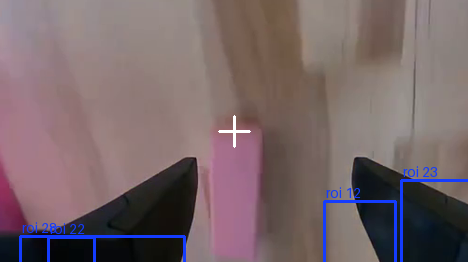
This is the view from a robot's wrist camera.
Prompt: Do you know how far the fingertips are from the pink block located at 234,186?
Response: Roughly 0.044 m.

